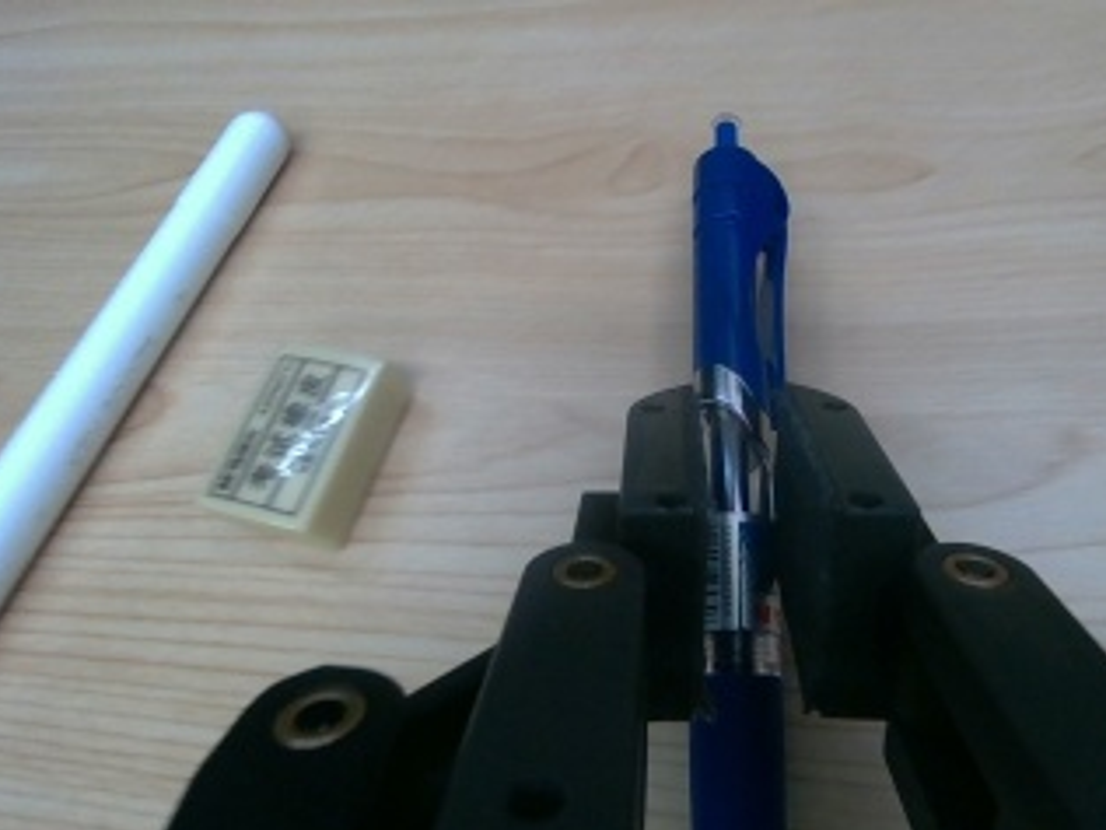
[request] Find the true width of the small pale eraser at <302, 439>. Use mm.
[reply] 23
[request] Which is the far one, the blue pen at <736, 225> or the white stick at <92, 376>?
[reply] white stick
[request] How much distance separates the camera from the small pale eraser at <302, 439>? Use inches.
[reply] 4.9
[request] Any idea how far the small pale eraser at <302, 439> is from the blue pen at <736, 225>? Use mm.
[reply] 78
